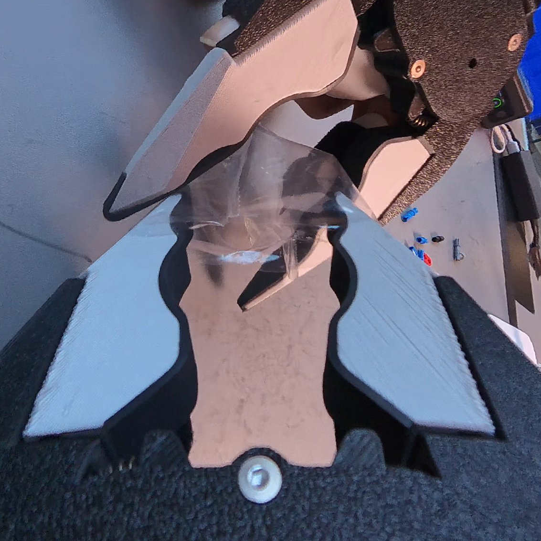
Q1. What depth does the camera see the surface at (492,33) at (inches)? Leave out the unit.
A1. 5.1

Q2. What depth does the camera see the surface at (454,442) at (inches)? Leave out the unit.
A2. 2.5

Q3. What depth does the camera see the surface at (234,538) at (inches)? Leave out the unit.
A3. 2.0

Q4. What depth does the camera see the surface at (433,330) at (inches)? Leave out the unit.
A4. 3.2

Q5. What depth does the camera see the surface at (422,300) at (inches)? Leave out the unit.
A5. 3.5

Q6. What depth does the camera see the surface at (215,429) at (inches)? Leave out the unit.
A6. 6.7

